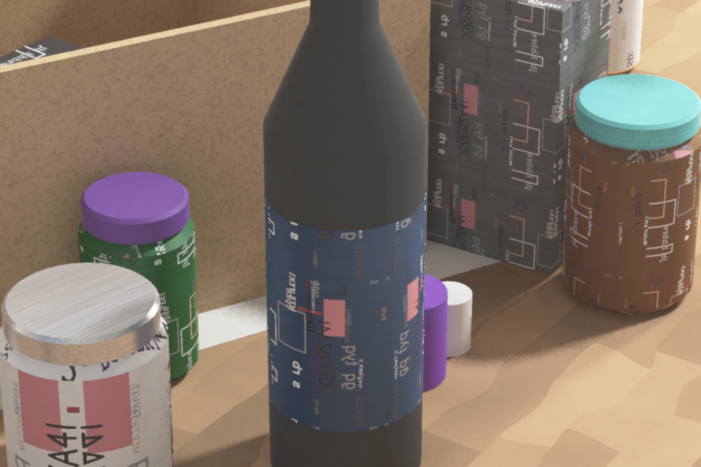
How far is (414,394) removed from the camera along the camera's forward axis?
1150mm

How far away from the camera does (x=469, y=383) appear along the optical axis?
1249 millimetres

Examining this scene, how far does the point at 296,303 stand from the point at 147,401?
3.45 inches

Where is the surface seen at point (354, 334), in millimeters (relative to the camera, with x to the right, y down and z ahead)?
(2, 47, 1111)

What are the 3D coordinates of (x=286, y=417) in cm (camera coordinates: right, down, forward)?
(-3.1, 8.9, 114.8)

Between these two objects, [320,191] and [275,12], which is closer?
[320,191]

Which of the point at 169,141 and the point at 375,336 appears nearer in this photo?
the point at 375,336

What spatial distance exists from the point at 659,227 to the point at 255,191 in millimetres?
220

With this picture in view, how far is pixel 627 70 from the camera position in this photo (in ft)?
5.182

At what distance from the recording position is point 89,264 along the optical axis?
116.2 centimetres

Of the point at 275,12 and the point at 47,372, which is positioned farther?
the point at 275,12

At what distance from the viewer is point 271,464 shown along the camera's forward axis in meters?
1.182

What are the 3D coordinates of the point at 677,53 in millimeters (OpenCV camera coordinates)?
(223, -122, 1612)

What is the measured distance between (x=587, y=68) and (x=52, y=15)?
38.6 cm

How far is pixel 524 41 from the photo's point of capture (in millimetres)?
1288

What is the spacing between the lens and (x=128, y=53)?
121.6cm

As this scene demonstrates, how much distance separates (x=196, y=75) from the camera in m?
1.242

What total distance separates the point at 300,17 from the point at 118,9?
31.4 cm

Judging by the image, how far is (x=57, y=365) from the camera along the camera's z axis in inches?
43.68

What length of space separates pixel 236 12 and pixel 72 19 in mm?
107

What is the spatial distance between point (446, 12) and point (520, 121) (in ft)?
0.239
